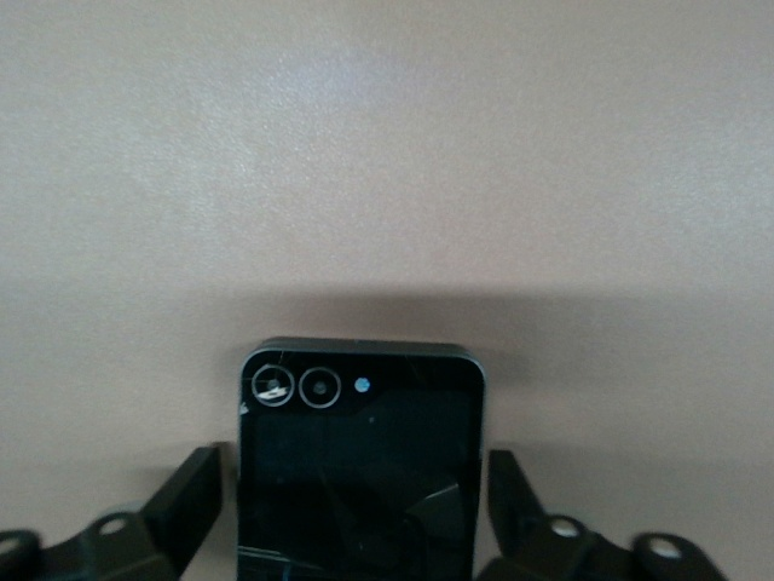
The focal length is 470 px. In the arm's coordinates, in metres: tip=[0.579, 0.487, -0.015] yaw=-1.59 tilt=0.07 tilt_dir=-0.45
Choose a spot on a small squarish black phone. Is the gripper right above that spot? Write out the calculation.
Small squarish black phone: at (363, 425)
Going straight down, the gripper lands at: (359, 462)
Error right in the image ≈ 0.003 m
Error up in the image ≈ 0.022 m
Image right, in the arm's axes = (cos(yaw), sin(yaw)) = (cos(-1.59), sin(-1.59)) = (-0.019, -1.000)
Image up, in the arm's axes = (-sin(yaw), cos(yaw)) = (1.000, -0.019)
Move = error right × image right + error up × image up = 0.003 × (-0.019, -1.000) + 0.022 × (1.000, -0.019) = (0.022, -0.003) m
Target = tip + move = (0.579, 0.487) + (0.022, -0.003) = (0.601, 0.484) m
Length of the move = √(0.022² + (-0.003)²) = 0.022 m
Lined up (within 0.02 m)? 0.022 ≥ 0.02, so no
